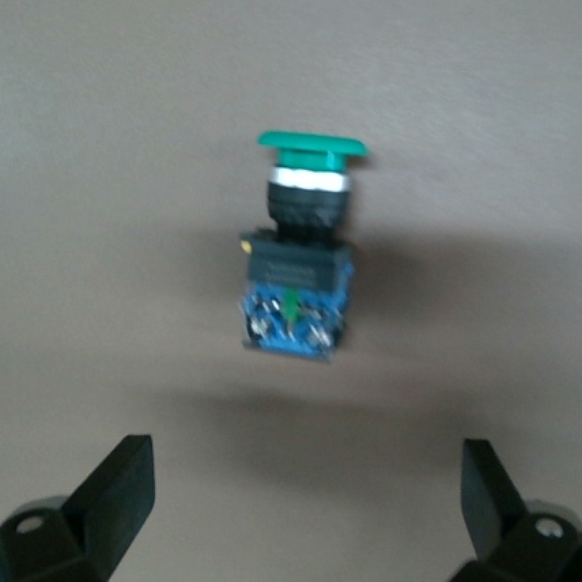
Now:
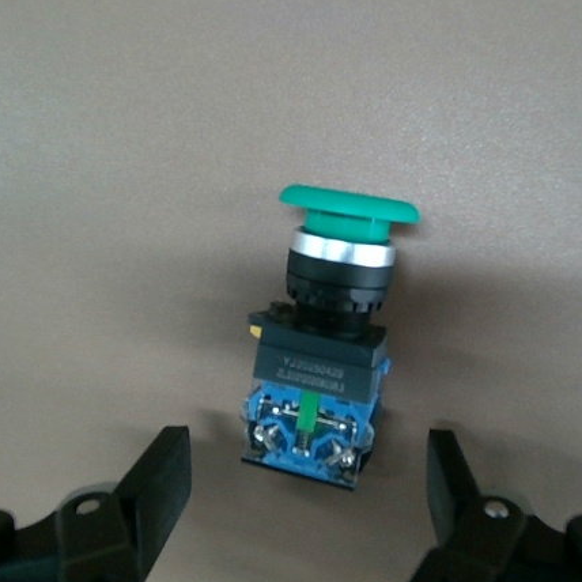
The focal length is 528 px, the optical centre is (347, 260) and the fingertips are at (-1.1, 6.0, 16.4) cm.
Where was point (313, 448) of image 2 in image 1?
[296, 332]
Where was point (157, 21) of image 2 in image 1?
[145, 2]
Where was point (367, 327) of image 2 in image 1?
[331, 238]
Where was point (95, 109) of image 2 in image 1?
[100, 80]
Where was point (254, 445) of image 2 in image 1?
[251, 334]
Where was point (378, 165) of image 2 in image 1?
[335, 112]
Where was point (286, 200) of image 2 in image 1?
[262, 143]
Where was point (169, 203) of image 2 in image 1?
[168, 155]
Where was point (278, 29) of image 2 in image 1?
[248, 4]
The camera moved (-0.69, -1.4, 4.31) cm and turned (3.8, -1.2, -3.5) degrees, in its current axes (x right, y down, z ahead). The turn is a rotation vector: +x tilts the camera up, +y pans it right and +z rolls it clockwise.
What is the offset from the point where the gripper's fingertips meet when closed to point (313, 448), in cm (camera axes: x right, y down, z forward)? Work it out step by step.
In image 1: (296, 332)
Lens distortion: small
Without the rotation = (296, 332) rotated by (-3.8, 1.2, 3.5) degrees = (301, 365)
Parallax in y = 365 - 448 = -83 px
Pixels from centre = 365 - 260 = 105 px
Depth = (focal length × move down - pixels from centre × move ahead) / parallax = (528 × (-1.4) - 105 × 4.31) / (-83) = (-739.2 - 452.55) / (-83) = -1191.75 / (-83) = 14.4 cm
Right of the camera = (x - centre x) × depth / focal length = (313 - 347) × 14.4 / 528 = -0.9 cm
Down from the camera = (y - centre y) × depth / focal length = (448 - 260) × 14.4 / 528 = 5.1 cm
From the fingertips = (right, down, depth) - fingertips = (-0.9, 5.1, 14.4) - (-1.1, 6.0, 16.4) = (0.2, -0.9, -2.0) cm
Between the fingers? maybe
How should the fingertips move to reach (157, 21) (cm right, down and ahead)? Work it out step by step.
In image 1: (145, 2)
Lens distortion: small
Without the rotation = (145, 2) rotated by (-3.8, 1.2, 3.5) degrees = (178, 35)
Parallax in x = 178 - 157 = 21 px
Pixels from centre = 178 - 347 = -169 px
Depth = (focal length × move right - pixels from centre × move ahead) / parallax = (528 × (-0.69) - (-169) × 4.31) / 21 = (-364.32 - (-728.39)) / 21 = 364.07 / 21 = 17.3 cm
Right of the camera = (x - centre x) × depth / focal length = (157 - 347) × 17.3 / 528 = -6.2 cm
Down from the camera = (y - centre y) × depth / focal length = (21 - 260) × 17.3 / 528 = -7.8 cm
From the fingertips = (right, down, depth) - fingertips = (-6.2, -7.8, 17.3) - (-1.1, 6.0, 16.4) = (-5.1, -13.8, 0.9) cm
Between the fingers? no
